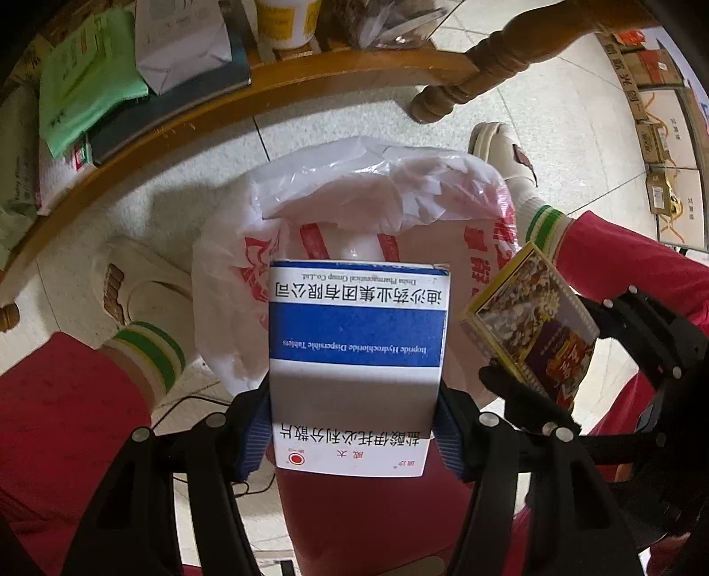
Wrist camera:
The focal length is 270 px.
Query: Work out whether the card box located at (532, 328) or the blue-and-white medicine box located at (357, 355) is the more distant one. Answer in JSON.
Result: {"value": "card box"}
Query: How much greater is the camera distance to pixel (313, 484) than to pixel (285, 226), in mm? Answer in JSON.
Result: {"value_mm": 49}
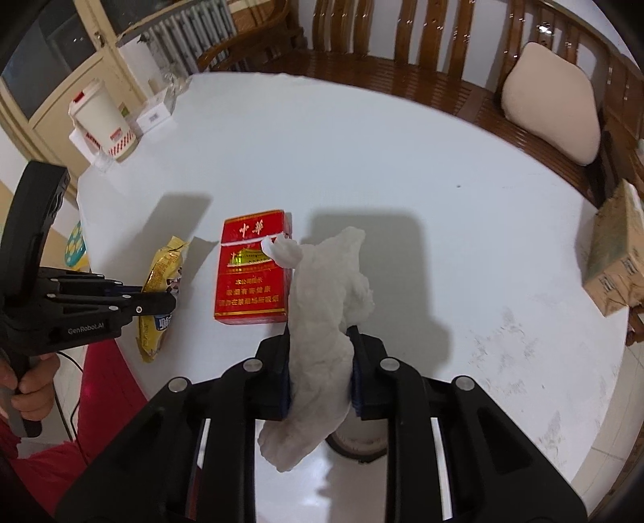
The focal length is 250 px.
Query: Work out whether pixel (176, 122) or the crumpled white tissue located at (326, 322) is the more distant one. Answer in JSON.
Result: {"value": "pixel (176, 122)"}
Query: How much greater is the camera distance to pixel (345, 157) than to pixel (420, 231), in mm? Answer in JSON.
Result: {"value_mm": 50}
